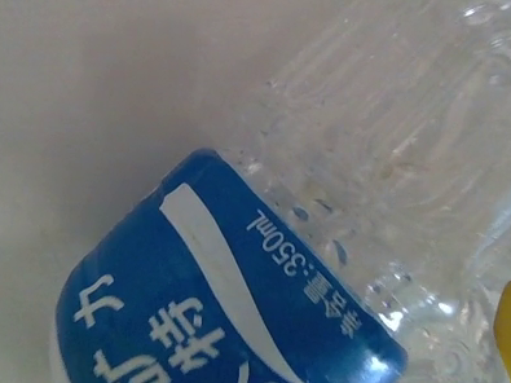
Question: Where is the blue label left-right relative to the gripper fingers, and how far? Use a full sentence.
Answer: The lateral offset of the blue label from the gripper fingertips is 6 millimetres left.

